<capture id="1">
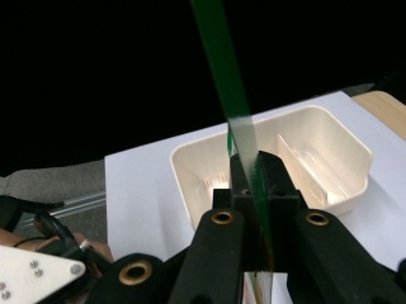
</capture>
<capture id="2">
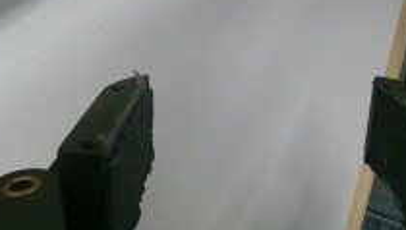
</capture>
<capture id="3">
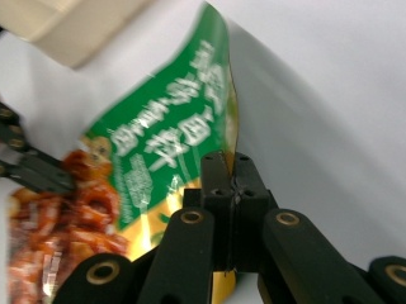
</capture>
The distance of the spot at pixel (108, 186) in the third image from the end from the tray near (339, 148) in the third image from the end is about 36.7 cm.
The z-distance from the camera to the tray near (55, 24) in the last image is 24.6 cm.
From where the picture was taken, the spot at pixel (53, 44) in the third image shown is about 25.9 cm away.
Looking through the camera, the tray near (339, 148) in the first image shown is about 37.8 cm away.
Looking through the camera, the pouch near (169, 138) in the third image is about 17.7 cm away.
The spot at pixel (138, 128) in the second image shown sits 9.0 cm from the camera.
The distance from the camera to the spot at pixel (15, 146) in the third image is 18.6 cm.
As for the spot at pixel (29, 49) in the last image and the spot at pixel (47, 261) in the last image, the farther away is the spot at pixel (29, 49) in the last image.
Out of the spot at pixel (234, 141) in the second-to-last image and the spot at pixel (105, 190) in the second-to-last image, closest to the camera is the spot at pixel (105, 190) in the second-to-last image.
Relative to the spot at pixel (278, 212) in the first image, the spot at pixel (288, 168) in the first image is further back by 33.4 cm.
